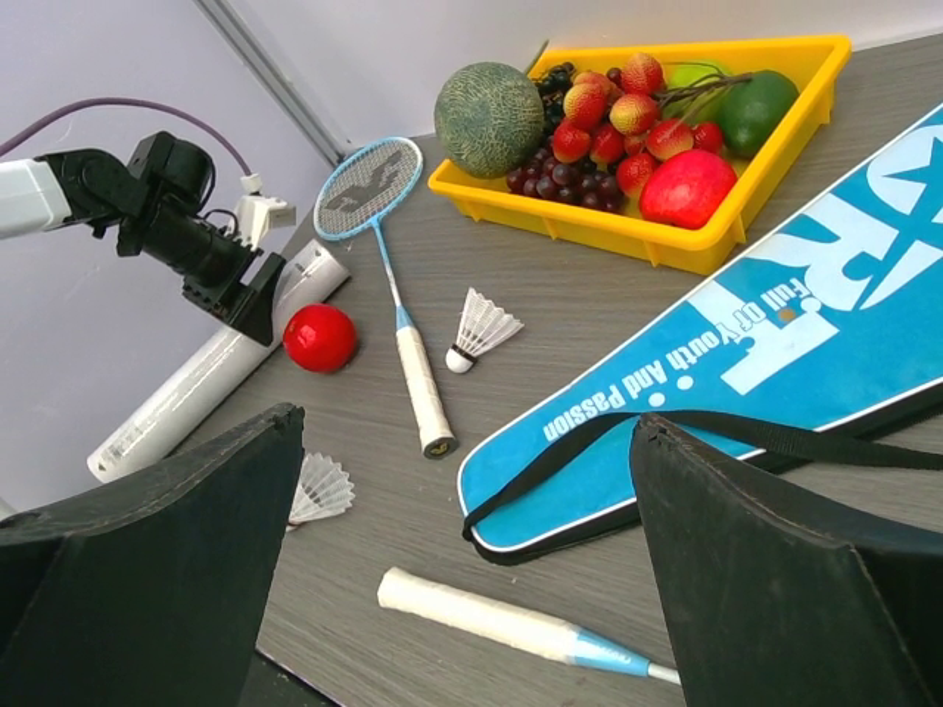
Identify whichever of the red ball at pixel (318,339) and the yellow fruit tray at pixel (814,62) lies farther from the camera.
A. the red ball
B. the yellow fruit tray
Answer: A
